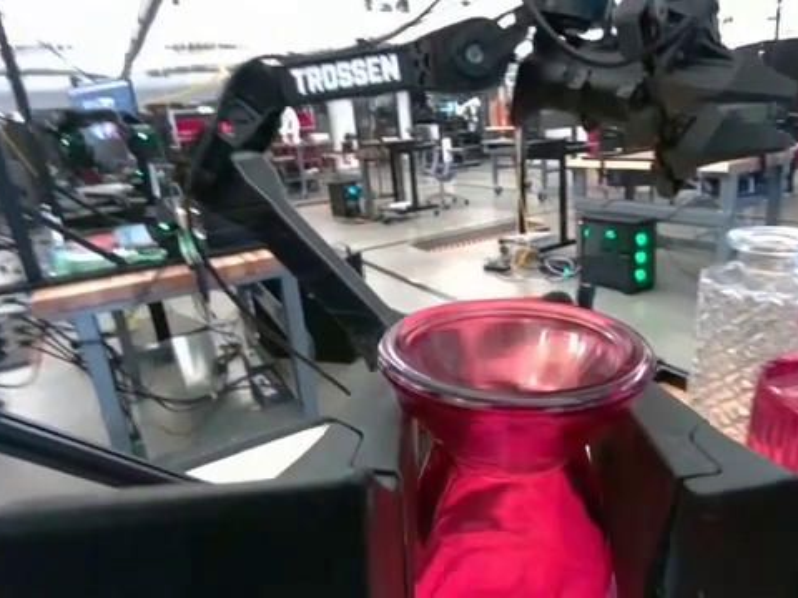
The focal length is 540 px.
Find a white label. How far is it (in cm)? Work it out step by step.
Position in the image: (354, 73)
Opposite edges: (296, 83), (398, 66)
Size in the image = √((398 - 296)² + (83 - 66)²) = 103 px
Actual size ≈ 8.7 cm
Distance from the camera = focal length · actual size / size in the image = 540 · 8.7 / 103 = 45.6 cm
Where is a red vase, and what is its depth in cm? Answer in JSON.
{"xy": [517, 372], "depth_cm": 9.9}
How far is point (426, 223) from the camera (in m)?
5.533
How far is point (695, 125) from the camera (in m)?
0.376
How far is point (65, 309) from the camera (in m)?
1.413
